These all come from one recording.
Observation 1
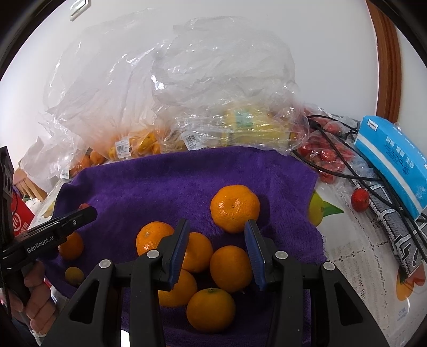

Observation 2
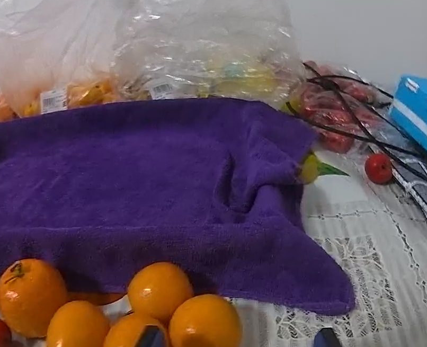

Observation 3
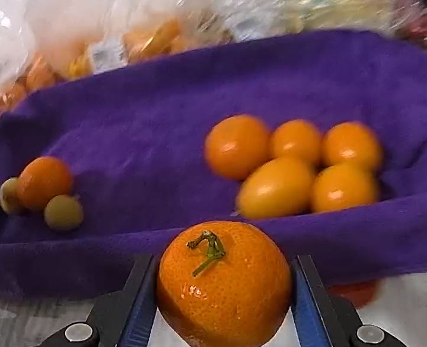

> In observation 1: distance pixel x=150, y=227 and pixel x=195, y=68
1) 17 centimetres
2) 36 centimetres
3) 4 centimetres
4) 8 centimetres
1) 17 centimetres
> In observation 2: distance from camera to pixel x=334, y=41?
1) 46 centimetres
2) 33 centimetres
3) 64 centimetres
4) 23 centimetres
1) 46 centimetres
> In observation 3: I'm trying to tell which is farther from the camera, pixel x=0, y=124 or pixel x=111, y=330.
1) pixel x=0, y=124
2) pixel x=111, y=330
1) pixel x=0, y=124
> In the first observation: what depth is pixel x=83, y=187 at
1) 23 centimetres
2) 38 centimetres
1) 23 centimetres
